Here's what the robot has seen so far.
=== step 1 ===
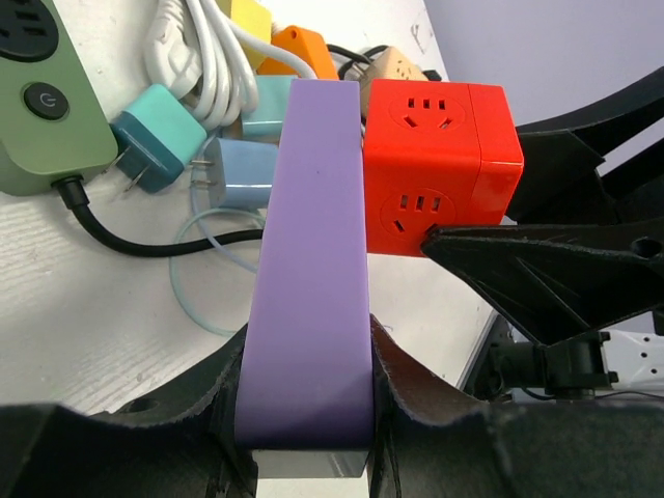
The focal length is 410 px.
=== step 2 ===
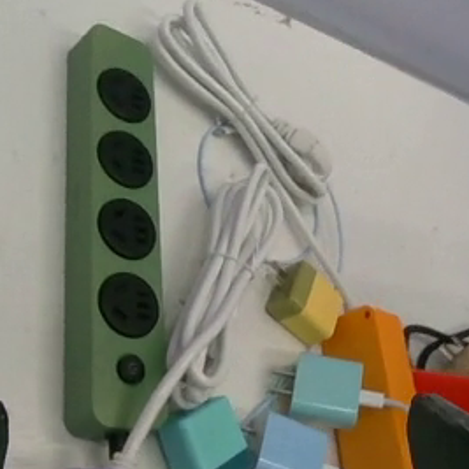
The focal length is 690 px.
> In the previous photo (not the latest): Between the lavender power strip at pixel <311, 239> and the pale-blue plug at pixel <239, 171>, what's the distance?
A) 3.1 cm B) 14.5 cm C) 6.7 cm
B
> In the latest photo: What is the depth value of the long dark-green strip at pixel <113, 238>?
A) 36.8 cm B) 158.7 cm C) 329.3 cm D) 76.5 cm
A
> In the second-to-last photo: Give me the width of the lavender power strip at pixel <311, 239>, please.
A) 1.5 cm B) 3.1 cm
B
